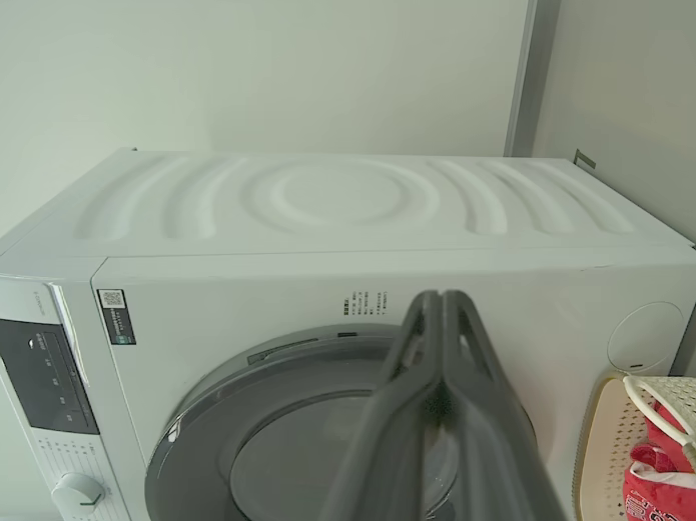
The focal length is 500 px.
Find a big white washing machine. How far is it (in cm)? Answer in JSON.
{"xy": [190, 298], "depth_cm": 45.3}
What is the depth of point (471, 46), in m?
0.90
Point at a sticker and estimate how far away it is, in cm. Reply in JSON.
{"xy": [115, 310], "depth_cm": 44.3}
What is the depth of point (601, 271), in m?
0.51
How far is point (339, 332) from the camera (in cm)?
48.1
